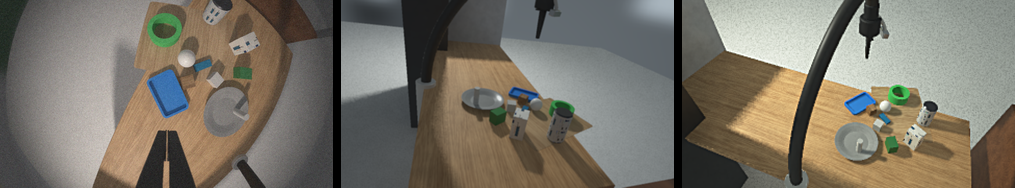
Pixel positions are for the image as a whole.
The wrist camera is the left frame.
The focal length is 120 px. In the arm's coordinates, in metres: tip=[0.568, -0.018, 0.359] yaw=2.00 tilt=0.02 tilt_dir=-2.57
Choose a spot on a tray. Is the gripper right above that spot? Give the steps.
Tray: at (168, 93)
Where the gripper would land: (168, 92)
Gap right in the picture ≈ -0.001 m
Gap up in the picture ≈ -0.003 m
Picture right, in the arm's axes = (cos(yaw), sin(yaw)) = (cos(2.00), sin(2.00)) = (-0.416, 0.909)
Picture up, in the arm's axes = (-sin(yaw), cos(yaw)) = (-0.909, -0.416)
Move = gap right × picture right + gap up × picture up = -0.001 × (-0.416, 0.909) + (-0.003) × (-0.909, -0.416) = (0.003, 0.000) m
New position = tip + move = (0.568, -0.018) + (0.003, 0.000) = (0.571, -0.018) m
Length of the move = √(0.003² + 0.000²) = 0.003 m
Lined up (within 0.02 m)? 0.003 < 0.02, so yes
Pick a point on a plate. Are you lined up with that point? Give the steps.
Plate: at (223, 111)
Where the gripper would land: (168, 92)
Gap right in the picture ≈ 0.208 m
Gap up in the picture ≈ -0.068 m
Picture right, in the arm's axes = (cos(yaw), sin(yaw)) = (cos(2.00), sin(2.00)) = (-0.416, 0.909)
Picture up, in the arm's axes = (-sin(yaw), cos(yaw)) = (-0.909, -0.416)
Move = gap right × picture right + gap up × picture up = 0.208 × (-0.416, 0.909) + (-0.068) × (-0.909, -0.416) = (-0.025, 0.217) m
New position = tip + move = (0.568, -0.018) + (-0.025, 0.217) = (0.543, 0.199) m
Length of the move = √((-0.025)² + 0.217²) = 0.218 m
Lined up (within 0.02 m)? 0.218 ≥ 0.02, so no
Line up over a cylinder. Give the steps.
Cylinder: at (241, 114)
Where the gripper would land: (168, 92)
Gap right in the picture ≈ 0.252 m
Gap up in the picture ≈ -0.059 m
Picture right, in the arm's axes = (cos(yaw), sin(yaw)) = (cos(2.00), sin(2.00)) = (-0.416, 0.909)
Picture up, in the arm's axes = (-sin(yaw), cos(yaw)) = (-0.909, -0.416)
Move = gap right × picture right + gap up × picture up = 0.252 × (-0.416, 0.909) + (-0.059) × (-0.909, -0.416) = (-0.051, 0.254) m
New position = tip + move = (0.568, -0.018) + (-0.051, 0.254) = (0.517, 0.236) m
Length of the move = √((-0.051)² + 0.254²) = 0.259 m
Lined up to begin with (within 0.02 m)? 0.259 ≥ 0.02, so no
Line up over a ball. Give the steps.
Ball: at (186, 58)
Where the gripper would land: (168, 92)
Gap right in the picture ≈ 0.051 m
Gap up in the picture ≈ 0.110 m
Picture right, in the arm's axes = (cos(yaw), sin(yaw)) = (cos(2.00), sin(2.00)) = (-0.416, 0.909)
Picture up, in the arm's axes = (-sin(yaw), cos(yaw)) = (-0.909, -0.416)
Move = gap right × picture right + gap up × picture up = 0.051 × (-0.416, 0.909) + 0.110 × (-0.909, -0.416) = (-0.121, 0.001) m
New position = tip + move = (0.568, -0.018) + (-0.121, 0.001) = (0.447, -0.017) m
Length of the move = √((-0.121)² + 0.001²) = 0.121 m
Lined up to begin with (within 0.02 m)? 0.121 ≥ 0.02, so no
